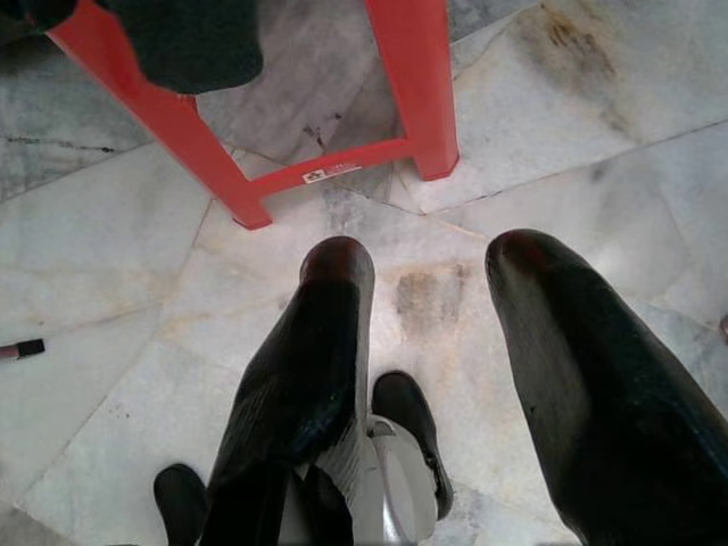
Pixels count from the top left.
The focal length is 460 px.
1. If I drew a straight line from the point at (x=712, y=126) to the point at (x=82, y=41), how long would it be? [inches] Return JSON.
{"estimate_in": 29.1}
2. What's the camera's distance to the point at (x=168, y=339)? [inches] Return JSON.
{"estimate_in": 26.9}
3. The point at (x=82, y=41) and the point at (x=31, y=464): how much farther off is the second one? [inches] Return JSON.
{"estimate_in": 15.2}
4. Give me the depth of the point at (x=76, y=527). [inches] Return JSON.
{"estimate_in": 26.3}
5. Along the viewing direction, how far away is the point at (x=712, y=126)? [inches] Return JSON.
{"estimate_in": 24.6}
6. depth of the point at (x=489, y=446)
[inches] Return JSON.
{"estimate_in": 23.9}
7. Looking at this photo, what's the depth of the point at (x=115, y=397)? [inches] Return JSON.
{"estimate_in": 26.9}
